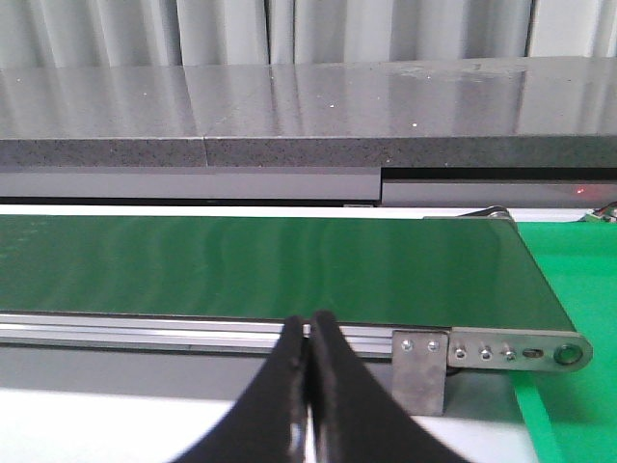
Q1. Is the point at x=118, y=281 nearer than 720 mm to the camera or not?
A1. yes

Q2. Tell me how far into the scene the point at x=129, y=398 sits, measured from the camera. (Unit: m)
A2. Depth: 0.346 m.

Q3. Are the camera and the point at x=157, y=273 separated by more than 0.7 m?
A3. no

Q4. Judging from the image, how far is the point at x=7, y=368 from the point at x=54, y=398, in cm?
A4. I'd say 6.3 cm.

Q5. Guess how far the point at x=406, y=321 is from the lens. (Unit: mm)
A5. Depth: 297 mm.

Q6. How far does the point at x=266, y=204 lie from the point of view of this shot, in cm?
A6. Approximately 63.0 cm.

